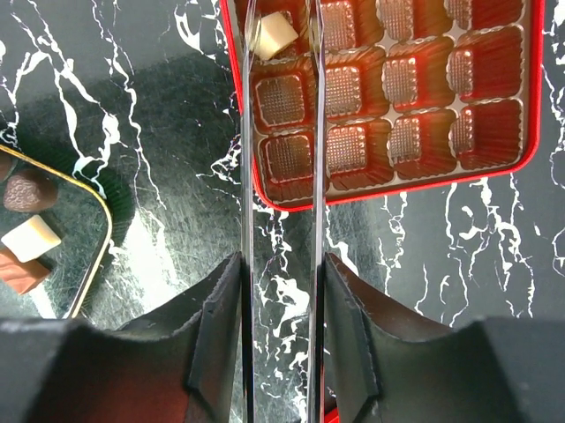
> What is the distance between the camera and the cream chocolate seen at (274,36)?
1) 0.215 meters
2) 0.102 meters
1)
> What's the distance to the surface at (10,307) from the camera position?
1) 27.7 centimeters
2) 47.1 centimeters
1)
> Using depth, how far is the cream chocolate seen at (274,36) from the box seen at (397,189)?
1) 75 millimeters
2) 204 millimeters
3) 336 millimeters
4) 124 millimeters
4)
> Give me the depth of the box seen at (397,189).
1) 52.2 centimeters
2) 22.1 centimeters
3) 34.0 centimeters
2)
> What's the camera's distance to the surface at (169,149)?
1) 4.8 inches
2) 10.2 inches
2)
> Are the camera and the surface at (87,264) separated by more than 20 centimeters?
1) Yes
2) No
1)
